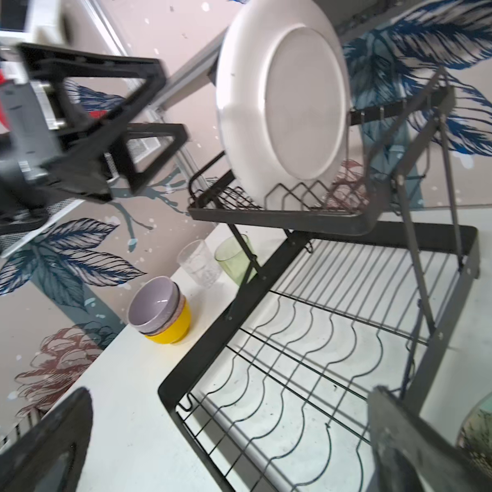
For the TCP to reach the white plate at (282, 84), what translation is needed in the TCP frame in centimeters?
Answer: right by 5.2 cm, up by 9.4 cm, forward by 23.3 cm
How far is the dish rack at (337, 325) laterally from where the fingertips are in centimeters?
Answer: right by 16.1 cm
Is the dish rack still farther away than 20 cm along the line the tool tip is pointing? (yes/no)
Answer: yes
